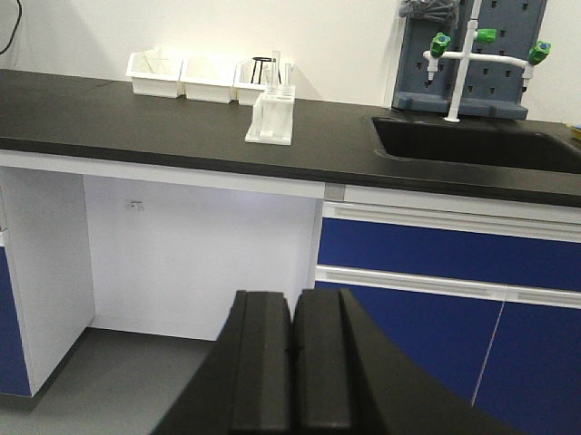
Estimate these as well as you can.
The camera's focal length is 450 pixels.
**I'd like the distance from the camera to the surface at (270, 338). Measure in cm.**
roughly 9.1 cm

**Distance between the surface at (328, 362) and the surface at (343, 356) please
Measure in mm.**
roughly 4 mm

